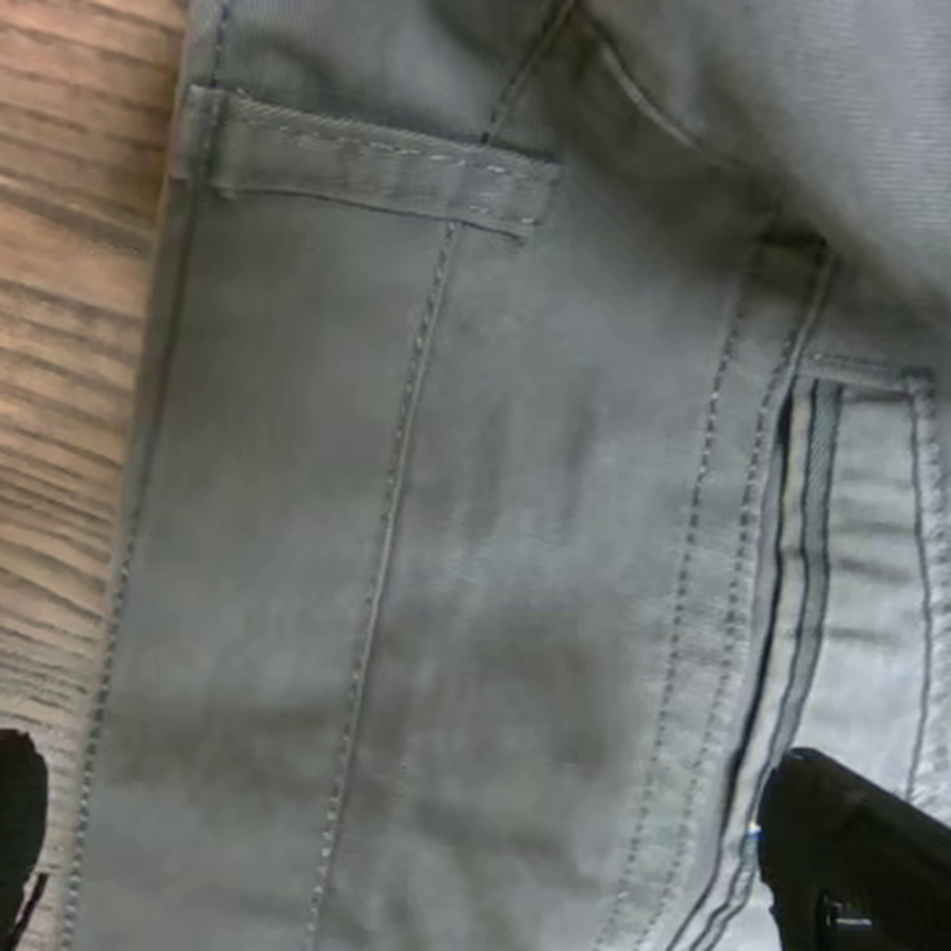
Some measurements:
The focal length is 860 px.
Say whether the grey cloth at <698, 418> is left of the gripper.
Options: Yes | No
No

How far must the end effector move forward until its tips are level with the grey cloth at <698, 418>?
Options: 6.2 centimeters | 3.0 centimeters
6.2 centimeters

